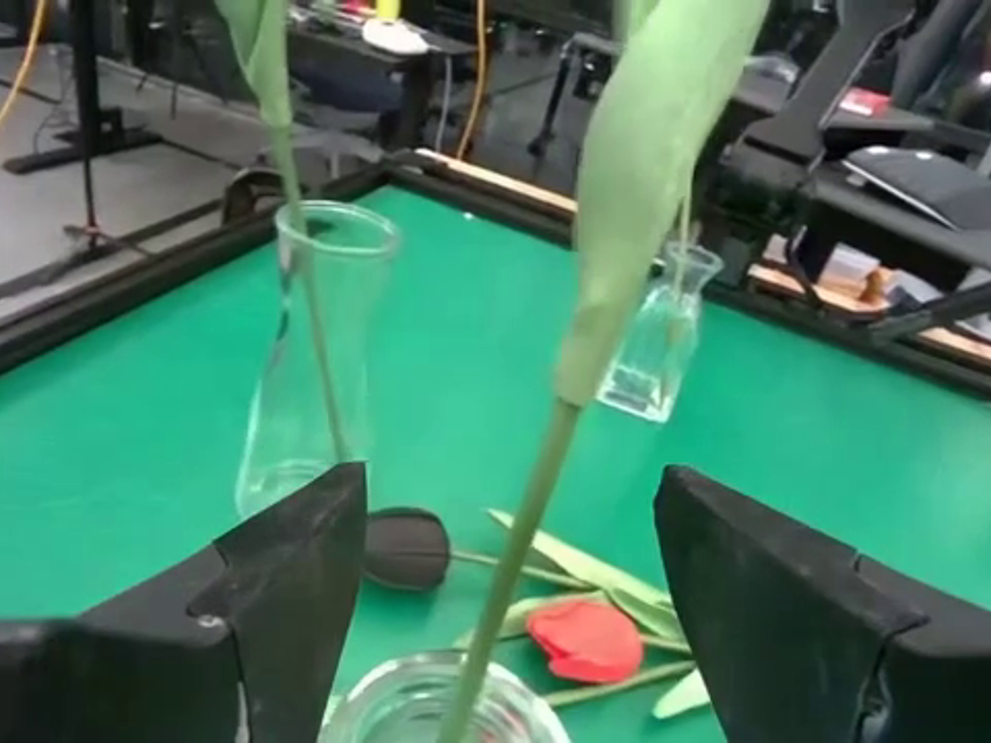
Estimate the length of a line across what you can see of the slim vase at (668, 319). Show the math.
Real span ≈ 11.5 cm
Edge pixels: (631, 411), (697, 247)
Apparent span = √((697 - 631)² + (411 - 247)²) = 177 px
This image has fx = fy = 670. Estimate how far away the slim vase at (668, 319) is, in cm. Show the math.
Depth = focal length · real span / apparent span = 670 · 11.5 / 177 = 43.5 cm
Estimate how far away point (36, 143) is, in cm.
263.3
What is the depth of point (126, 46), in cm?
357.4
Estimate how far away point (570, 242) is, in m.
0.676
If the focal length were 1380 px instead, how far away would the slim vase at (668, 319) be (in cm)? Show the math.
Depth = focal length · real span / apparent span = 1380 · 11.5 / 177 = 89.7 cm
